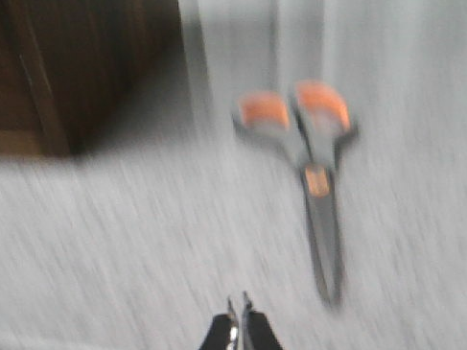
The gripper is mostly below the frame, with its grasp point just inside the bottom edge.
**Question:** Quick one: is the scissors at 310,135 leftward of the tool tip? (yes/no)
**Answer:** no

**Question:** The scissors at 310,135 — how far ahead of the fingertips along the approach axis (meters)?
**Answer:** 0.189m

